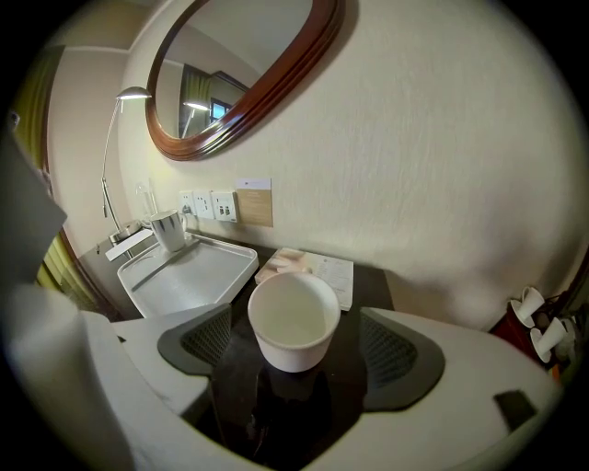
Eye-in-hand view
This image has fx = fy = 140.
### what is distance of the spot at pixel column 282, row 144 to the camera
About 25.6 centimeters

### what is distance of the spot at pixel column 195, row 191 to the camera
About 37.9 centimeters

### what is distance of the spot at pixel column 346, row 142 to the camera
About 22.0 centimeters

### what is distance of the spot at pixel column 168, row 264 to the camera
About 25.7 centimeters

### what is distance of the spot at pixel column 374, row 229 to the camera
About 27.5 centimeters

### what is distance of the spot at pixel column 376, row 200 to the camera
About 24.8 centimeters

